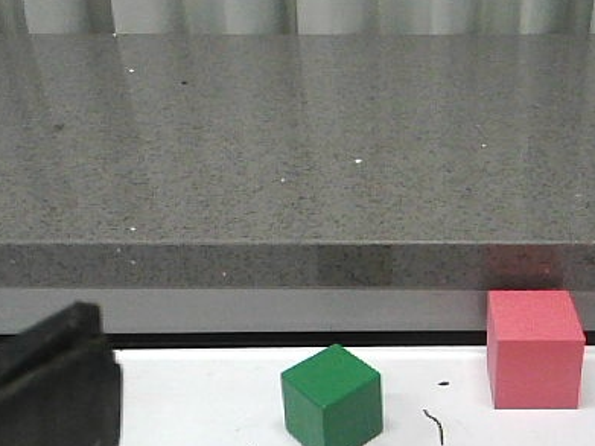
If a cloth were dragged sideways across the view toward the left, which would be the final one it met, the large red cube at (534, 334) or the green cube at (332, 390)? The green cube.
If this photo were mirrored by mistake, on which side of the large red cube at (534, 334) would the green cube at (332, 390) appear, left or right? Right.
